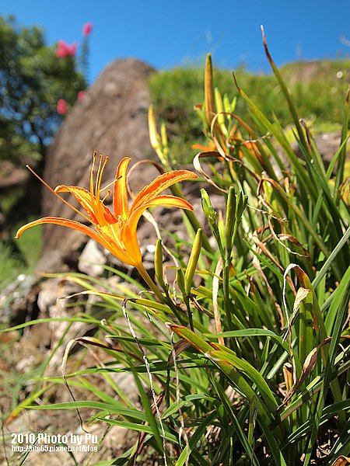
Going straight from the orange daylily flower near (121, 213) to the elongated bud near (208, 92) covers 16.1 cm.
The span of the orange daylily flower near (121, 213) along its longest direction is 11.3 cm.
The span of the elongated bud near (208, 92) along its longest direction is 5.9 cm.
The elongated bud near (208, 92) appears at a camera distance of 50.3 cm.
